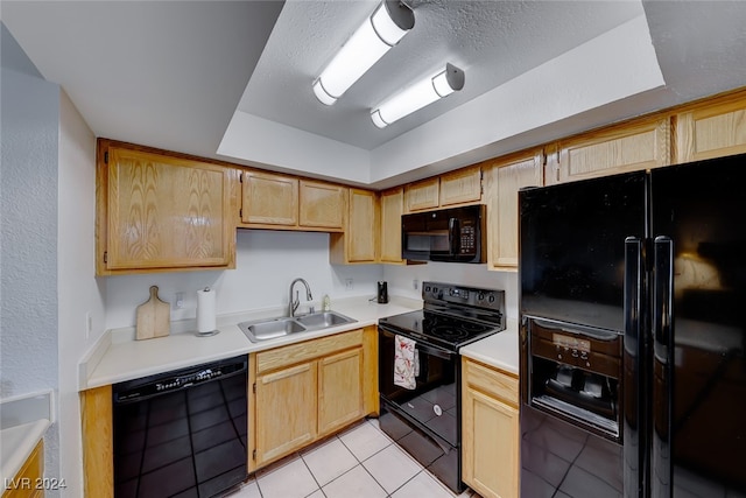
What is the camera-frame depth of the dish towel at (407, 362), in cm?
192.8
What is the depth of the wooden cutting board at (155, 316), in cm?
185.7
